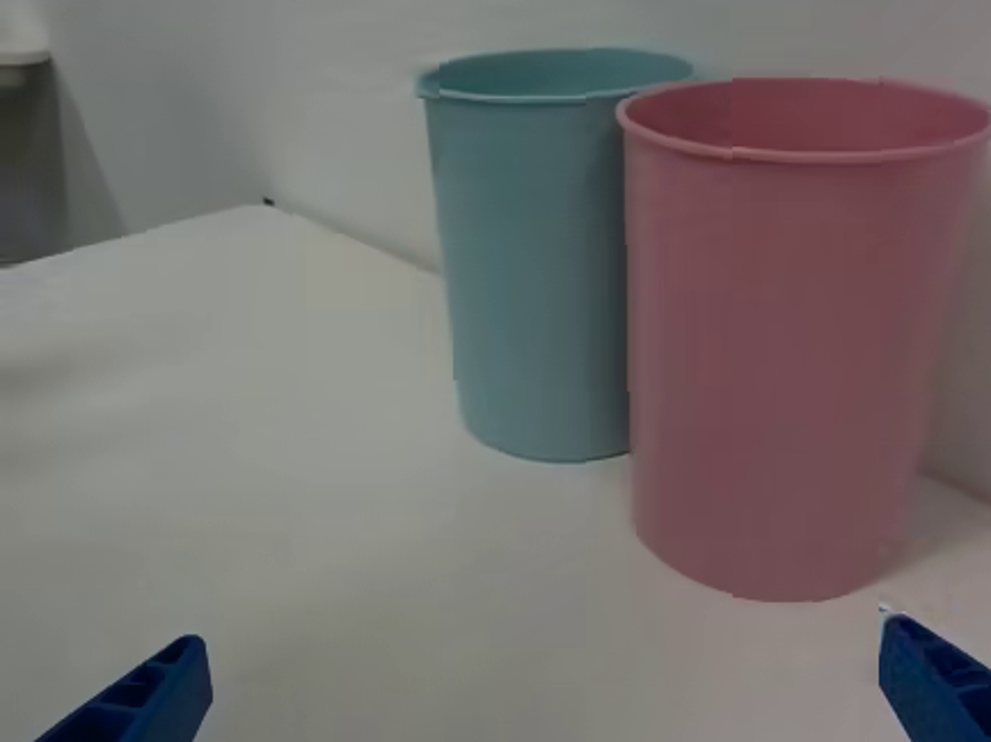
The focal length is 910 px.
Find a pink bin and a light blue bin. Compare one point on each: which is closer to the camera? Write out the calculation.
Pink bin: at (788, 287), depth ≈ 36.4 cm
Light blue bin: at (527, 175), depth ≈ 46.9 cm
Compare the depths: 36.4 < 46.9
Closer: pink bin
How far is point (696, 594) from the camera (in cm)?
44.8
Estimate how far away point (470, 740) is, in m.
0.377
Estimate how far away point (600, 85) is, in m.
0.579
